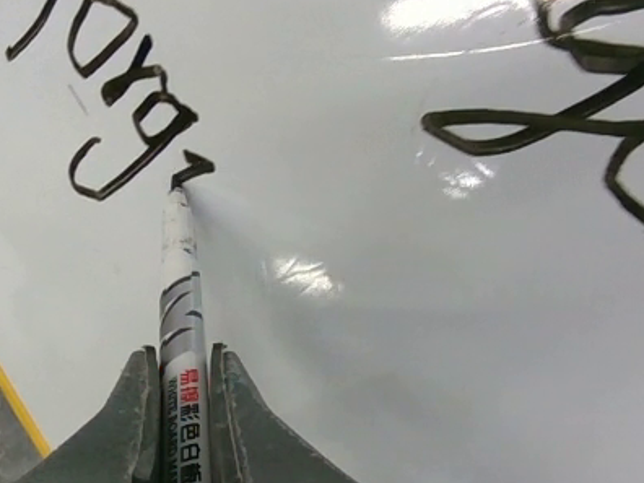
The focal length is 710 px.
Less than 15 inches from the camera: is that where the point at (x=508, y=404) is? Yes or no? yes
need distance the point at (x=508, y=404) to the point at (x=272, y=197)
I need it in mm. 72 millimetres or so.
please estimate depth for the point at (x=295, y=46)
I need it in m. Roughly 0.165 metres from the viewpoint.
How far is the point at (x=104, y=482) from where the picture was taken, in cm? That's 7.5 centimetres.
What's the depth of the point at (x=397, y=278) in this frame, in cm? Estimated at 16.7 centimetres.
